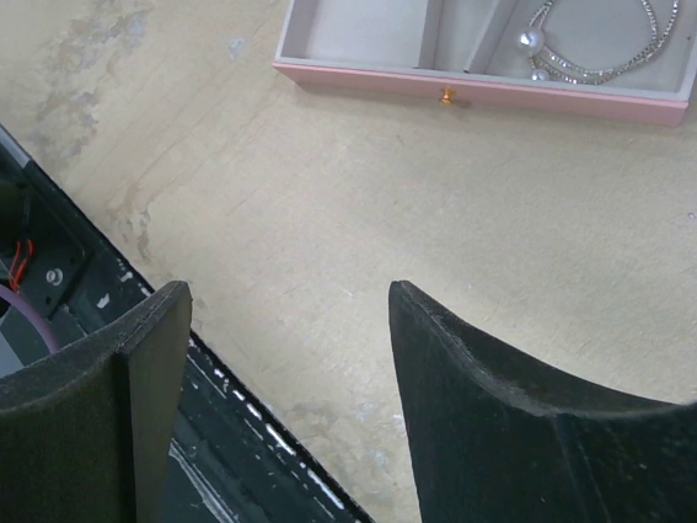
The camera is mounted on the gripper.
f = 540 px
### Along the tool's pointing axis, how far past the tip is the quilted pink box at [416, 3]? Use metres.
0.231 metres

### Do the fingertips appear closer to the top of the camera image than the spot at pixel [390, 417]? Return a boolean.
True

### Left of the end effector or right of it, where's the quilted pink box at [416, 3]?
Right

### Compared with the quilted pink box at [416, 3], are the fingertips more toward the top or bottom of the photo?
Bottom

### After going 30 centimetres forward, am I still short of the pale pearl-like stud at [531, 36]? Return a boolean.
False

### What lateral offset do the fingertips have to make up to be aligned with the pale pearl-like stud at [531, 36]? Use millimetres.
Right by 126 millimetres

